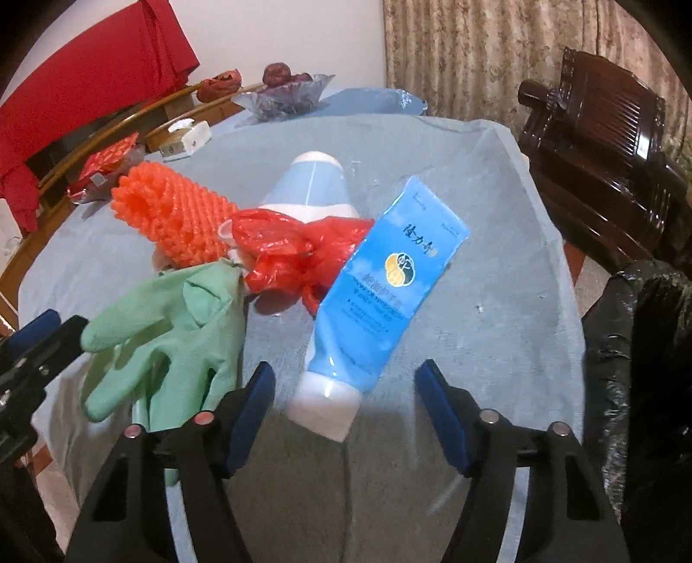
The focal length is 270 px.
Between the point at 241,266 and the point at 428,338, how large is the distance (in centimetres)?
11.0

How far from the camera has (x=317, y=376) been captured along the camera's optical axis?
10.1cm

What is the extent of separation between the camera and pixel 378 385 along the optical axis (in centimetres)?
12.0

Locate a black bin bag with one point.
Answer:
(639,346)

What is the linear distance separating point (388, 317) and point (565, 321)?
10.0cm

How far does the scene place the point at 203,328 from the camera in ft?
0.383

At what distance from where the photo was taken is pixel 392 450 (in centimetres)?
9.9

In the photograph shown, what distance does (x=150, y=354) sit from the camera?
3.98 inches

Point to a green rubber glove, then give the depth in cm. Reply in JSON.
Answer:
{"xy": [172, 328], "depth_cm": 11.8}

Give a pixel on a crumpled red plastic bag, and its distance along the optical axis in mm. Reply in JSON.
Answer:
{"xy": [294, 253], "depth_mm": 135}

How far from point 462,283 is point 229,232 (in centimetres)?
14.2

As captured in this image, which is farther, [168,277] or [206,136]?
[206,136]

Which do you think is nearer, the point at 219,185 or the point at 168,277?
the point at 168,277

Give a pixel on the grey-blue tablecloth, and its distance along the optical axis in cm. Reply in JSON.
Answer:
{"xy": [497, 269], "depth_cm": 15.0}

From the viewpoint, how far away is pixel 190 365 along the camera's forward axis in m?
0.106

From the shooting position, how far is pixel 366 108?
51.4 cm

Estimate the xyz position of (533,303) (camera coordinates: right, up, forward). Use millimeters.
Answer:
(107, -5, 124)

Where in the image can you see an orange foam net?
(172,221)

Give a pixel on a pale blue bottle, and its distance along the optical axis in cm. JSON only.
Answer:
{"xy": [315, 182], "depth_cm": 17.7}

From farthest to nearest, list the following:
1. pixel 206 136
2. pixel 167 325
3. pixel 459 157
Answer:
pixel 206 136 > pixel 459 157 > pixel 167 325

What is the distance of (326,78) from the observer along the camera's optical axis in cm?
46.6

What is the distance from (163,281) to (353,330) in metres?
0.107

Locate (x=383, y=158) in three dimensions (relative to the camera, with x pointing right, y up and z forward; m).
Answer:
(0.042, 0.154, 0.270)
